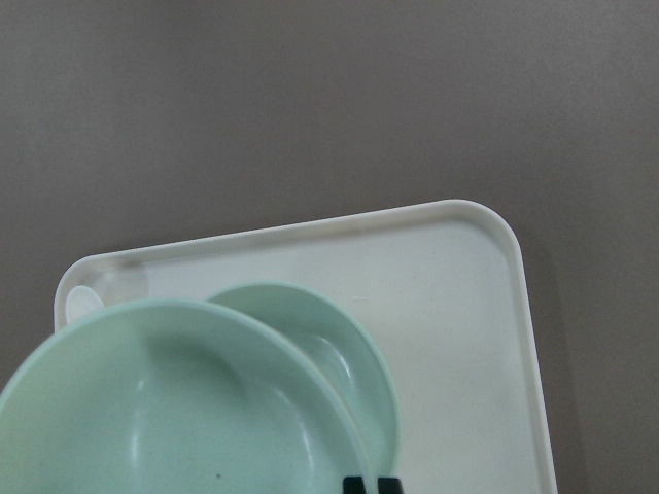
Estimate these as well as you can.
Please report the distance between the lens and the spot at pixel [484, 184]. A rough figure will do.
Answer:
about 264 millimetres
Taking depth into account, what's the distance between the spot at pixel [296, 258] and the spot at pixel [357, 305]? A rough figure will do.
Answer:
about 48 millimetres
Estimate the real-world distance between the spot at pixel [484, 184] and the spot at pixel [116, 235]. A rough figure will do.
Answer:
about 248 millimetres
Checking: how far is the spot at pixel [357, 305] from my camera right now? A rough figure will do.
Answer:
about 279 millimetres
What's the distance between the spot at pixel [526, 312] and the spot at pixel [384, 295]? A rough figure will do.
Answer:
about 76 millimetres
